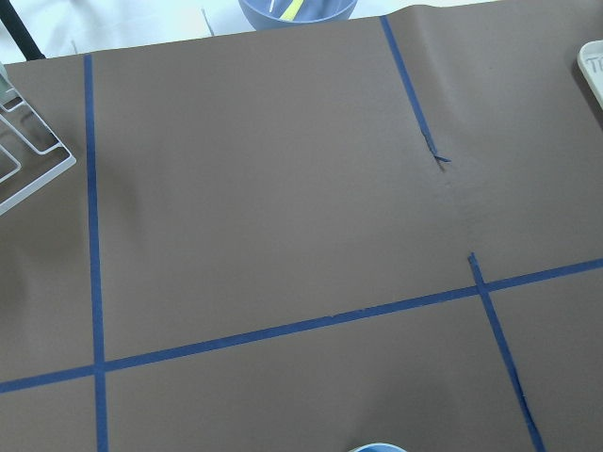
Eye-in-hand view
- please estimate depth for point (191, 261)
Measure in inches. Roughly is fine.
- about 19in
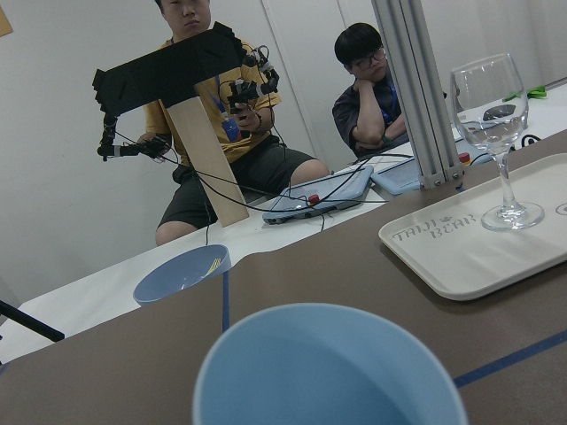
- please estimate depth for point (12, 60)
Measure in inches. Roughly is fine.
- about 86in
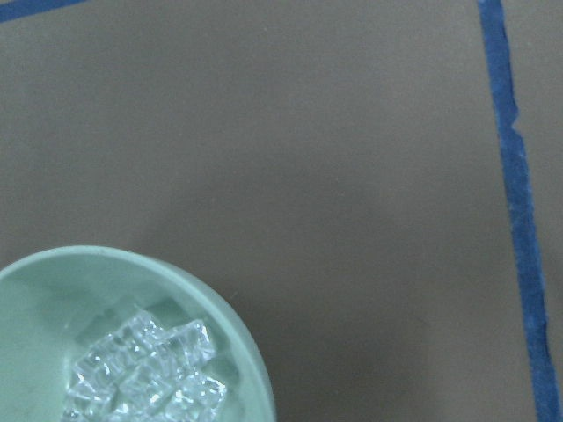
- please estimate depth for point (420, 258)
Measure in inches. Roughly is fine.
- about 7in
